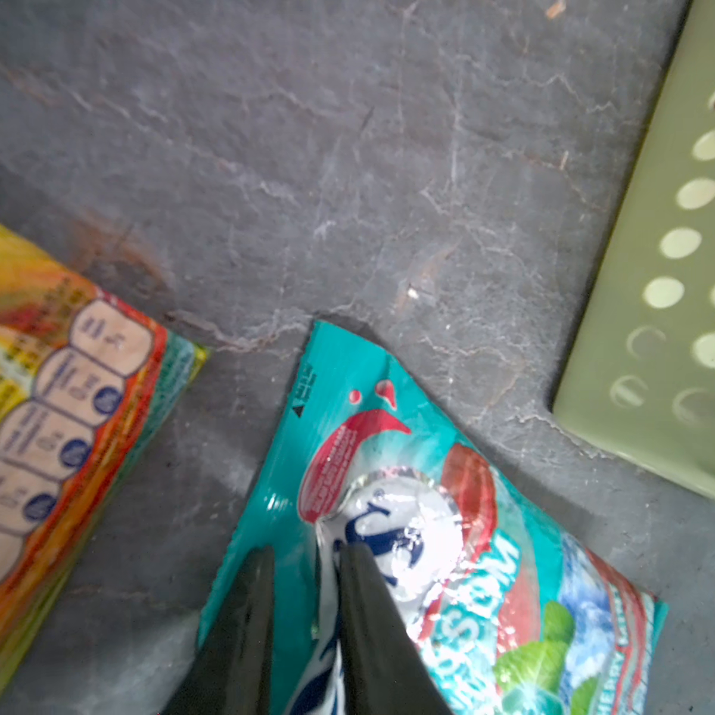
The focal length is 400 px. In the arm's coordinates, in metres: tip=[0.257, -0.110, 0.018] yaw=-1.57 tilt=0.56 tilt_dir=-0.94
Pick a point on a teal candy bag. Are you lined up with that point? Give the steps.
Teal candy bag: at (533, 629)
Where the gripper would land: (299, 572)
Error right in the picture ≈ 0.060 m
Error up in the picture ≈ -0.023 m
Picture right, in the arm's axes = (cos(yaw), sin(yaw)) = (cos(-1.57), sin(-1.57)) = (0.001, -1.000)
Picture up, in the arm's axes = (-sin(yaw), cos(yaw)) = (1.000, 0.001)
Move = error right × picture right + error up × picture up = 0.060 × (0.001, -1.000) + (-0.023) × (1.000, 0.001) = (-0.023, -0.060) m
Goal = tip + move = (0.257, -0.110) + (-0.023, -0.060) = (0.234, -0.170) m
Length of the move = √((-0.023)² + (-0.060)²) = 0.064 m
Lined up (within 0.02 m)? 0.064 ≥ 0.02, so no
